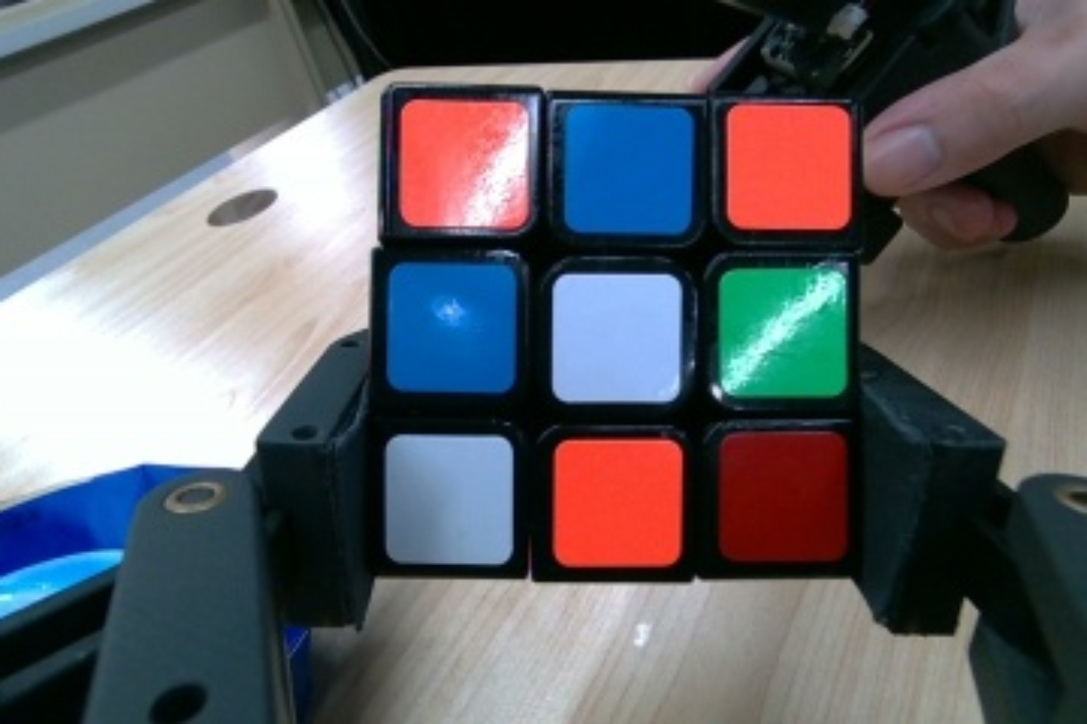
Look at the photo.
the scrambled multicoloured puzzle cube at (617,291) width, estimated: 5.8 cm
